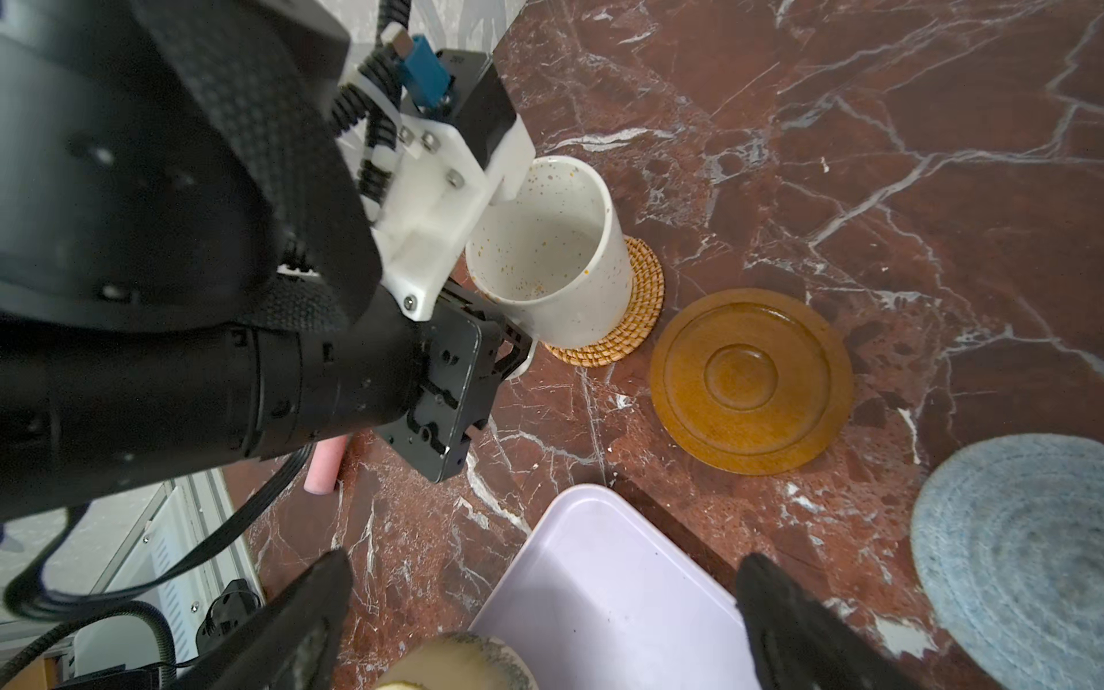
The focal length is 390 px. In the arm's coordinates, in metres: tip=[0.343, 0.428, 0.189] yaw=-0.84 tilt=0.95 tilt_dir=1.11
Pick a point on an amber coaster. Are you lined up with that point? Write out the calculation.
Amber coaster: at (749, 383)
Where the gripper would land, going straight down: (661, 538)
Error right in the picture ~ 0.062 m
Error up in the picture ~ 0.081 m
Picture right, in the arm's axes = (cos(yaw), sin(yaw)) = (cos(-0.84), sin(-0.84)) = (0.667, -0.745)
Picture up, in the arm's axes = (-sin(yaw), cos(yaw)) = (0.745, 0.667)
Move = error right * picture right + error up * picture up = 0.062 * (0.667, -0.745) + 0.081 * (0.745, 0.667) = (0.102, 0.008) m
Target = tip + move = (0.343, 0.428) + (0.102, 0.008) = (0.445, 0.436) m
Length of the move = sqrt(0.102**2 + 0.008**2) = 0.102 m
Lined up (within 0.02 m)? 0.102 >= 0.02, so no
